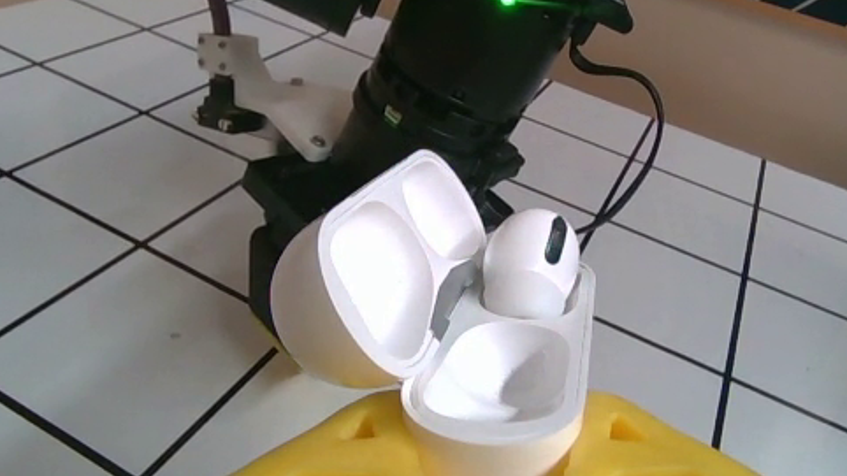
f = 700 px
in the frame, does the earbud sit left or right of the white rounded charging case at 376,285?
Right

With the gripper fingers opening to 3 centimeters, is the earbud too wide to fit between them?
No

